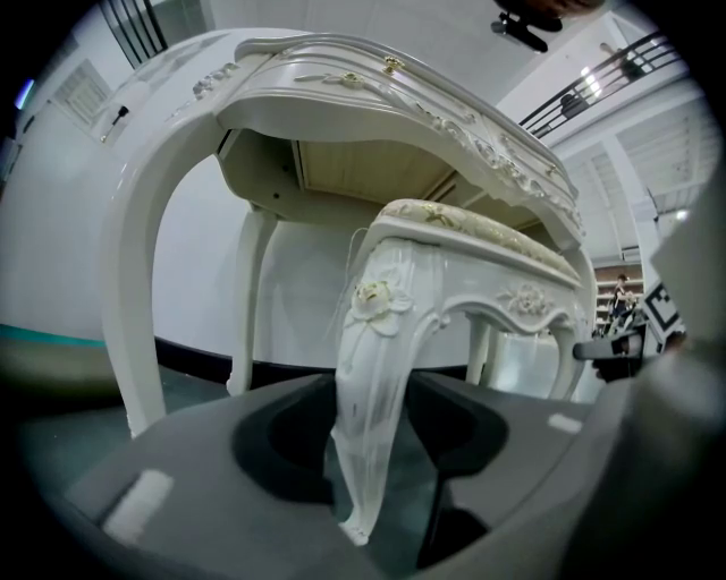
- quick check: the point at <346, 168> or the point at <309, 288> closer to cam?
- the point at <346, 168>
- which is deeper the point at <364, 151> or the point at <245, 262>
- the point at <245, 262>
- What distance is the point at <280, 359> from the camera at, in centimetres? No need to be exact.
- 48 centimetres
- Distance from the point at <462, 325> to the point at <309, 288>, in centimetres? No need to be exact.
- 60 centimetres
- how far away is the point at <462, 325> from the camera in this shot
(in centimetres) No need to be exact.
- 63 centimetres
